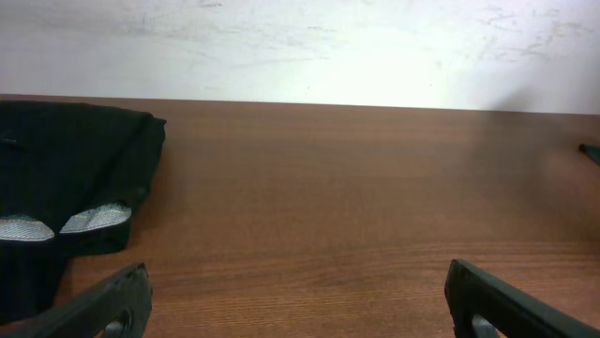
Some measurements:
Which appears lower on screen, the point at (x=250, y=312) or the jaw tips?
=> the point at (x=250, y=312)
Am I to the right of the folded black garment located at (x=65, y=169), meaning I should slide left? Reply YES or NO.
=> YES
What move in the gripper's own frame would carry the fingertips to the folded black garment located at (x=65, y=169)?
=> 226 mm left; 55 mm down; 189 mm forward
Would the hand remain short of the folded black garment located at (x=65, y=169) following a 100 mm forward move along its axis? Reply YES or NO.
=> YES
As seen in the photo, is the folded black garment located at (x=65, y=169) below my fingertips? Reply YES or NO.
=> NO
